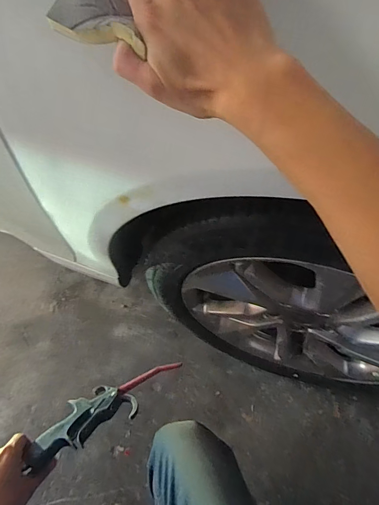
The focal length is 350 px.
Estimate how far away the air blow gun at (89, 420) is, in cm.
51.6
